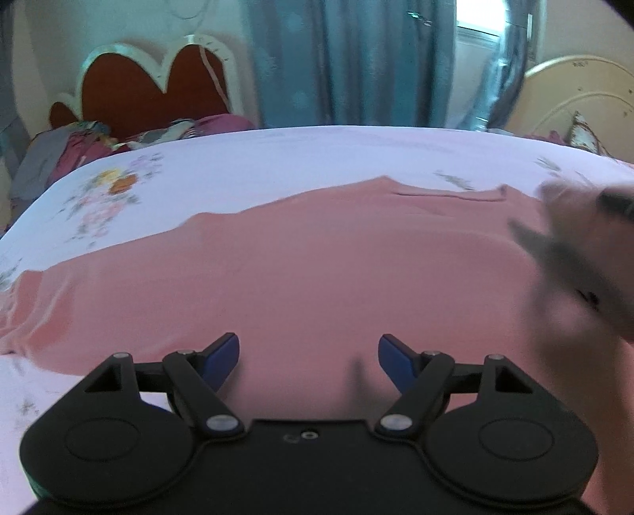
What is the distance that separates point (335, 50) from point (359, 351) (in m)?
1.169

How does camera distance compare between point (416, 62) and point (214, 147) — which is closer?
point (214, 147)

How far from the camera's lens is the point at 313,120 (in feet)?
3.728

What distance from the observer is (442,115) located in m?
1.017

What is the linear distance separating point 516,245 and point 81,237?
1.714 feet

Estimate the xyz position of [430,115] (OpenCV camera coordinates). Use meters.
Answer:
(0.498, -0.645, 1.043)

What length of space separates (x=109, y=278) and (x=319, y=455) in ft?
0.956

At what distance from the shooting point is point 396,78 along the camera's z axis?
983 millimetres

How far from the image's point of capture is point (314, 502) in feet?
0.129

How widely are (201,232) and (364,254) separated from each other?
0.534ft

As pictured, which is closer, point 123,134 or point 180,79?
point 180,79

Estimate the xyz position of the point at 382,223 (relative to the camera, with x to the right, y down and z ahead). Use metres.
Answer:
(0.069, -0.044, 0.276)

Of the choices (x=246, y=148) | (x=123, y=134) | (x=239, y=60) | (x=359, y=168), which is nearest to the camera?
(x=359, y=168)

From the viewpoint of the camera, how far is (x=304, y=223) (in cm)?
28.3

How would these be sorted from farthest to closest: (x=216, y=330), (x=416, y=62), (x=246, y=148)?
(x=416, y=62) → (x=246, y=148) → (x=216, y=330)

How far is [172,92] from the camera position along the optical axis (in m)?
1.086

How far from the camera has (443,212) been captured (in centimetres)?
28.3

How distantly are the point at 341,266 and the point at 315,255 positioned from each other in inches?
1.01

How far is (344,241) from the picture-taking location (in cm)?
26.2

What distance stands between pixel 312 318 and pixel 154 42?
1.495m

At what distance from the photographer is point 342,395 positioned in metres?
0.171

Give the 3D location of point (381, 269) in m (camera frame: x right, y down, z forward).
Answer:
(0.057, 0.000, 0.238)

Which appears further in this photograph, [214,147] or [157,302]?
[214,147]
